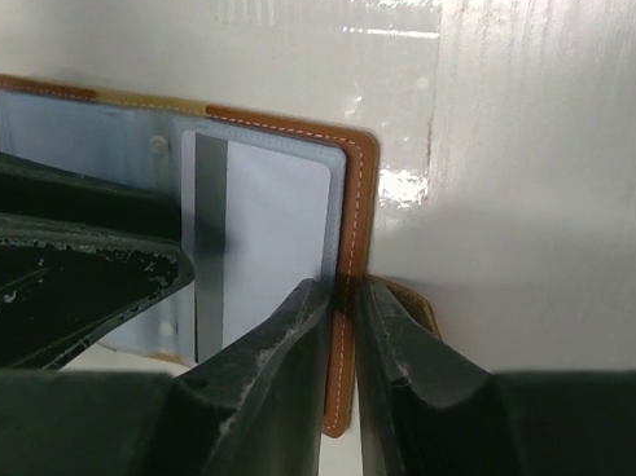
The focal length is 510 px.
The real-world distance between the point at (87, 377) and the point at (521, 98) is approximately 107 millimetres.
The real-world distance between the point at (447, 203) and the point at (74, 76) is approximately 140 millimetres.
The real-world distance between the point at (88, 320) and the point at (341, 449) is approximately 94 millimetres.
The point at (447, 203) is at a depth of 127 millimetres.
